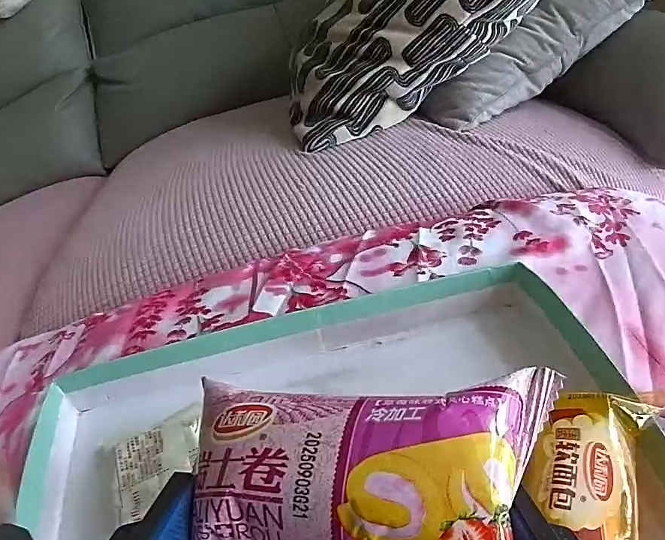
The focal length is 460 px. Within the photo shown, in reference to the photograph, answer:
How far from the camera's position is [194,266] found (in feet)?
1.247

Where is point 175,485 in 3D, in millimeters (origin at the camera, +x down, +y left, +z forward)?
(49, 37, 95)

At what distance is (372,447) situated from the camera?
8.8cm

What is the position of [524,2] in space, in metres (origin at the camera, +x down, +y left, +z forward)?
(-0.300, -0.200, 0.410)

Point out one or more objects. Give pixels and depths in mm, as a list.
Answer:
- white packet (151, 463): 190 mm
- white tray (494, 335): 249 mm
- yellow bread packet (587, 478): 111 mm
- purple swiss roll packet (361, 486): 83 mm

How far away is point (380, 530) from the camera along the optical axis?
0.257 ft

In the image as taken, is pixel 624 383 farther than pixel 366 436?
Yes

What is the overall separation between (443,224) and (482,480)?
0.296 m

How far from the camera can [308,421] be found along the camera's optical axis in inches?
3.85

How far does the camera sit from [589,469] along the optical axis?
11.3 centimetres

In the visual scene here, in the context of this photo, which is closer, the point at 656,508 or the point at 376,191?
the point at 656,508

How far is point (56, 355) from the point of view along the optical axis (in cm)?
31.1

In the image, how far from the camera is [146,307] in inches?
13.02

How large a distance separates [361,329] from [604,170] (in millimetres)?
370

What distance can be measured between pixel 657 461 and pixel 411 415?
140 millimetres

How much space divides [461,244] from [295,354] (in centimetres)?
15.1

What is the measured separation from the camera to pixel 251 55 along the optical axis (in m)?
0.810

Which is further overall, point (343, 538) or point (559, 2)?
point (559, 2)
